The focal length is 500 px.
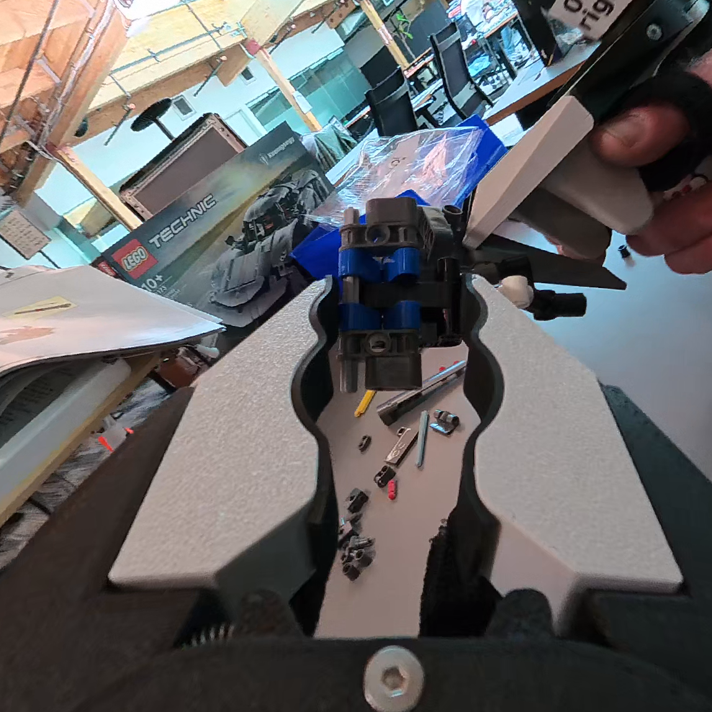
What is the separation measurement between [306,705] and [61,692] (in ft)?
0.09

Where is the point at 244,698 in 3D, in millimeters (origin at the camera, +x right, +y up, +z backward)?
(-10, -32, -51)

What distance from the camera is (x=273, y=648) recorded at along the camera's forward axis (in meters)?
0.05

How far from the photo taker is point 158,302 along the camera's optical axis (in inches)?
19.66

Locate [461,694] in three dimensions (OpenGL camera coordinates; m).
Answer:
(0.010, -0.032, -0.049)

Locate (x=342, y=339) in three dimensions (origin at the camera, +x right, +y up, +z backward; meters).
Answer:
(-0.003, 0.005, -0.137)

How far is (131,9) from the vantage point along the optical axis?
160.37 inches

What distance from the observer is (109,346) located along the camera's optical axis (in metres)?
0.40

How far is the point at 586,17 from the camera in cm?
23.3

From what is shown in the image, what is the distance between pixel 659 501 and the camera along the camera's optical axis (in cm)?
6.9

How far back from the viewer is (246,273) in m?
0.75

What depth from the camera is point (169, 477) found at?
3.10 inches

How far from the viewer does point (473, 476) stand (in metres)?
0.07
